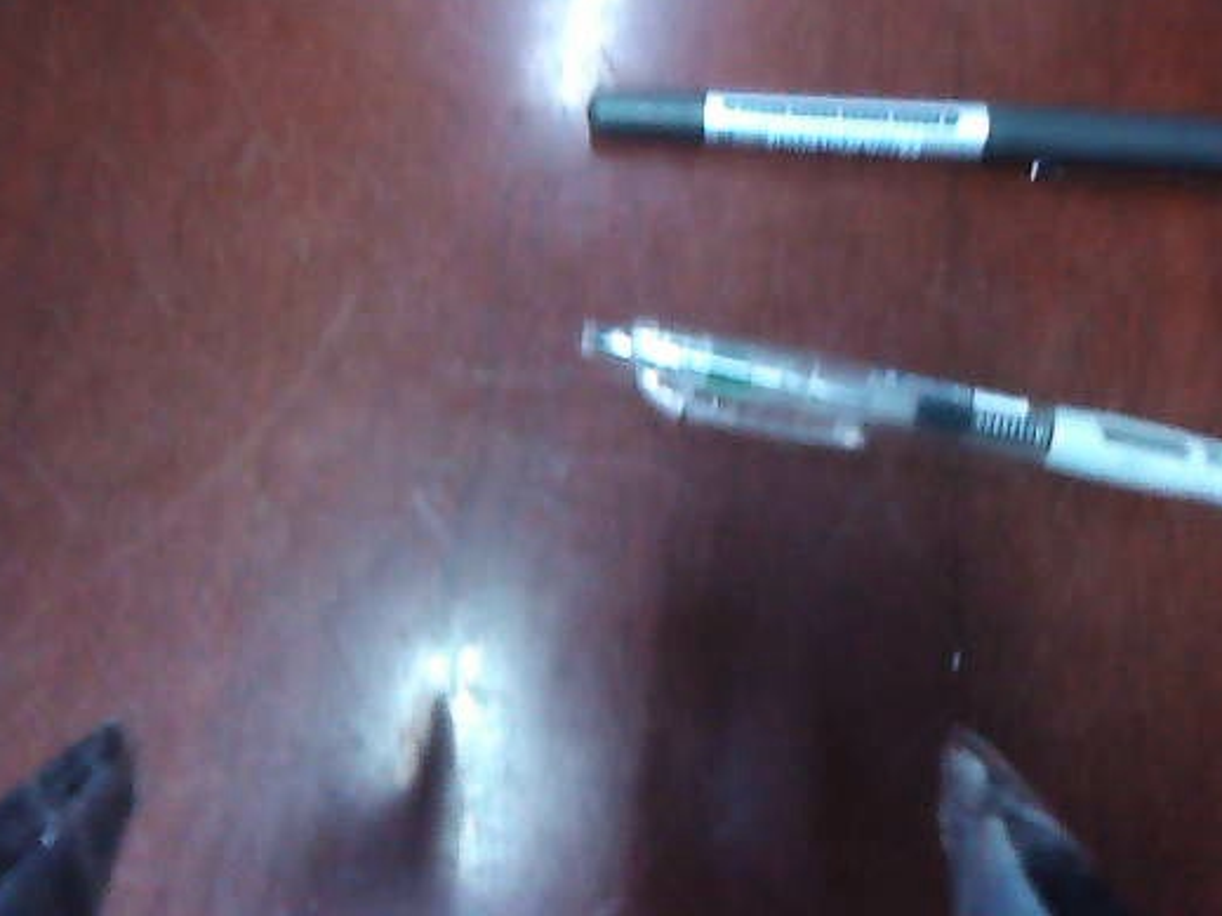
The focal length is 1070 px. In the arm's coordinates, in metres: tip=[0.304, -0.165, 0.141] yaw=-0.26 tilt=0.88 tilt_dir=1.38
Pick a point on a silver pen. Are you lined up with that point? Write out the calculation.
Silver pen: pixel (731, 385)
Where the gripper would land if it went straight down: (627, 776)
Offset right in the image ≈ 0.019 m
Offset up in the image ≈ 0.069 m
Image right, in the arm's axes = (cos(yaw), sin(yaw)) = (cos(-0.26), sin(-0.26)) = (0.966, -0.257)
Image up, in the arm's axes = (-sin(yaw), cos(yaw)) = (0.257, 0.966)
Move = offset right × image right + offset up × image up = 0.019 × (0.966, -0.257) + 0.069 × (0.257, 0.966) = (0.036, 0.062) m
New position = tip + move = (0.304, -0.165) + (0.036, 0.062) = (0.340, -0.103) m
Length of the move = √(0.036² + 0.062²) = 0.072 m
Lined up (within 0.02 m)? 0.072 ≥ 0.02, so no
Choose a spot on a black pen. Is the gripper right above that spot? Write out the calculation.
Black pen: pixel (841, 125)
Where the gripper would land if it went straight down: (627, 776)
Offset right in the image ≈ 0.041 m
Offset up in the image ≈ 0.122 m
Image right, in the arm's axes = (cos(yaw), sin(yaw)) = (cos(-0.26), sin(-0.26)) = (0.966, -0.257)
Image up, in the arm's axes = (-sin(yaw), cos(yaw)) = (0.257, 0.966)
Move = offset right × image right + offset up × image up = 0.041 × (0.966, -0.257) + 0.122 × (0.257, 0.966) = (0.071, 0.107) m
New position = tip + move = (0.304, -0.165) + (0.071, 0.107) = (0.375, -0.058) m
Length of the move = √(0.071² + 0.107²) = 0.128 m
Lined up (within 0.02 m)? 0.128 ≥ 0.02, so no
